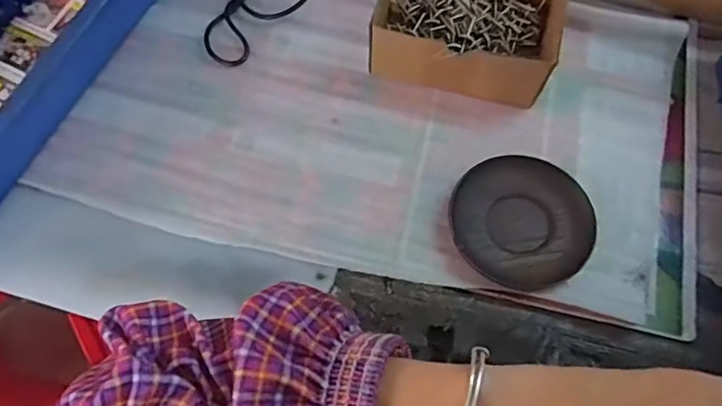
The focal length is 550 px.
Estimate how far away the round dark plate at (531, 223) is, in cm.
46.0
